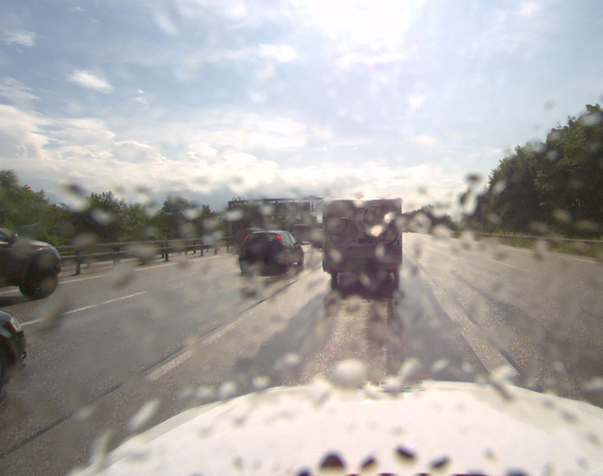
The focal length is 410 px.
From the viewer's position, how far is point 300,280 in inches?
490

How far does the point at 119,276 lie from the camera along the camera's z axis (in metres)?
15.5

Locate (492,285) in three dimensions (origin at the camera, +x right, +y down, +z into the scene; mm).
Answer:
(4825, 1188, 9612)

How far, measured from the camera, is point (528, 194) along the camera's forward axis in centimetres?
3764

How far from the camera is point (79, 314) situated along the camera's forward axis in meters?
8.63

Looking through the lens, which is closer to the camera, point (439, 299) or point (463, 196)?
point (439, 299)

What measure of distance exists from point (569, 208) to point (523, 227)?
885 cm

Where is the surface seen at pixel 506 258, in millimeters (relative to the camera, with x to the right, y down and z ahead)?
(9623, 971, 17763)

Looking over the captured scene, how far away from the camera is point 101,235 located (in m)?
57.2

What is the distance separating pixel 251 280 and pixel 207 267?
535cm

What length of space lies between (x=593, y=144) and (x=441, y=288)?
62.3ft

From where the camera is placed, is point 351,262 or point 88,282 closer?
point 351,262

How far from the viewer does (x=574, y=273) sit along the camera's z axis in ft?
37.4

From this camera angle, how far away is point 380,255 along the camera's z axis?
1058 cm

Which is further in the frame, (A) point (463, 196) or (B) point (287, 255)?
(A) point (463, 196)

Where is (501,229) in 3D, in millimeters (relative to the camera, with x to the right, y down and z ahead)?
(23272, -963, 44021)

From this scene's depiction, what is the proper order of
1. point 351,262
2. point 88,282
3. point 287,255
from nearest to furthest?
1. point 351,262
2. point 88,282
3. point 287,255

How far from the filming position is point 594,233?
2257 centimetres

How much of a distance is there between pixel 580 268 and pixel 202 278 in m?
12.8

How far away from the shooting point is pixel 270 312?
25.6ft

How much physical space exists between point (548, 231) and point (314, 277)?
2562 cm

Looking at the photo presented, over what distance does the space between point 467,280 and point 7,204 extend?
153ft

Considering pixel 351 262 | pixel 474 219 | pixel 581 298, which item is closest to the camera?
pixel 581 298
